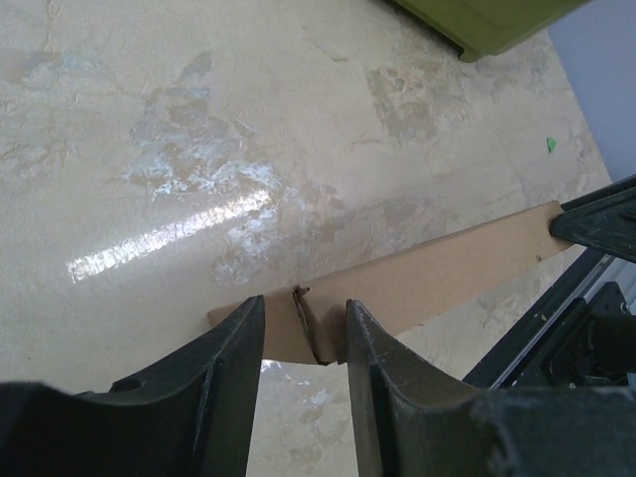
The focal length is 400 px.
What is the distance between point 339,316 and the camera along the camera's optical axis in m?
0.153

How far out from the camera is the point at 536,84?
20.67 inches

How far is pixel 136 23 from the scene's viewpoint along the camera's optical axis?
0.273m

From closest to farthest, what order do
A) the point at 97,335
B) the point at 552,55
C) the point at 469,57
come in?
the point at 97,335, the point at 469,57, the point at 552,55

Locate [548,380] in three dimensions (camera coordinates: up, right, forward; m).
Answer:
(-0.151, 0.245, 0.410)

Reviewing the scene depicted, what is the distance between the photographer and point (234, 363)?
0.315ft

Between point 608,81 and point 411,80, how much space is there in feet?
1.257

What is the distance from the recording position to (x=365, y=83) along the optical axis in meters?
0.368

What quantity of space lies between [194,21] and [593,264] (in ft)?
1.791

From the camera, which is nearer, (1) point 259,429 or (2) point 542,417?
(2) point 542,417

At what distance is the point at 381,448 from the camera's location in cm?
6.3

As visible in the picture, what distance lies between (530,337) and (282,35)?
391 mm

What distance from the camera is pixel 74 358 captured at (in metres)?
0.218

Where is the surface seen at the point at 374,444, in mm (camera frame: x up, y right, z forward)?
(-37, 10, 70)

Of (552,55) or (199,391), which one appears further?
(552,55)

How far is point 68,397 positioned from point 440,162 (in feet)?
1.308

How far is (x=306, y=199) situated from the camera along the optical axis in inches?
12.28

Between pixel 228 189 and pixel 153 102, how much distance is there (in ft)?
0.248

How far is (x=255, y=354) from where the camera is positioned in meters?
0.126

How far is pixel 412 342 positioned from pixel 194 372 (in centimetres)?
28.4

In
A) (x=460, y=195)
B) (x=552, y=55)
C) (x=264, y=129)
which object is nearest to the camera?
(x=264, y=129)

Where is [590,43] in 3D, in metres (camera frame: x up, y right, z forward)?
(0.289, 0.403, 0.572)

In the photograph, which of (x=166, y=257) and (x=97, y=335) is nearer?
(x=97, y=335)
